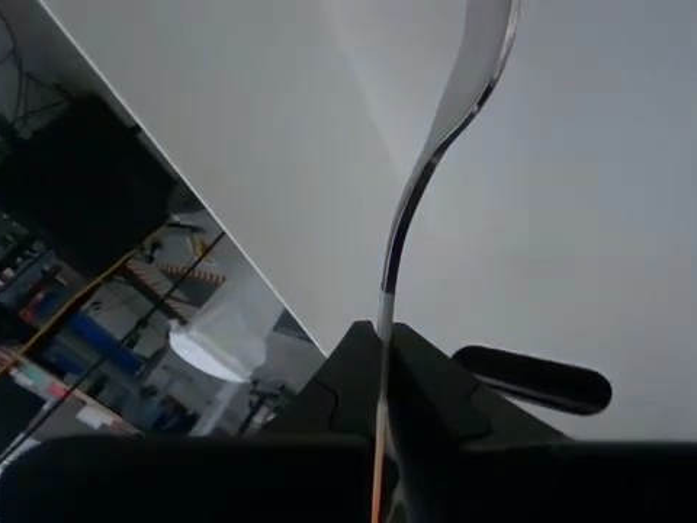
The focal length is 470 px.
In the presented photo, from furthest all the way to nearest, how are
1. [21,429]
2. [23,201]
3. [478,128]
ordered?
1. [21,429]
2. [23,201]
3. [478,128]

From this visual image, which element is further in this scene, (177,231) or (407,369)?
(177,231)

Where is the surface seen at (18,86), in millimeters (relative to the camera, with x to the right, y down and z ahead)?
(-1488, -788, 2093)

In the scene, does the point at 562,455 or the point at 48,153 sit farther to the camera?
the point at 48,153

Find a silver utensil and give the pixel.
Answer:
(437, 146)

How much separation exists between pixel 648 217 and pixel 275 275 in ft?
0.422

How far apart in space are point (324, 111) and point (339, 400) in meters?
0.121

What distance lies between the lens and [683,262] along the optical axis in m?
0.167

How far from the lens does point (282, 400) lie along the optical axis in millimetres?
4313

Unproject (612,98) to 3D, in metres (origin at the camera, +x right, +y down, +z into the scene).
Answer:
(0.076, -0.047, 0.135)

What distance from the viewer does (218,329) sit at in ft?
5.943

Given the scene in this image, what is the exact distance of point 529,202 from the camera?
17.7 cm

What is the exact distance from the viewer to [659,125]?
5.29 inches

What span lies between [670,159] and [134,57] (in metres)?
0.151

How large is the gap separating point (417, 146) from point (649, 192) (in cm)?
8.0

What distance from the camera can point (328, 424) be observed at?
60mm

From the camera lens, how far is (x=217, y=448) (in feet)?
0.113

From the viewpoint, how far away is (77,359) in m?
3.331
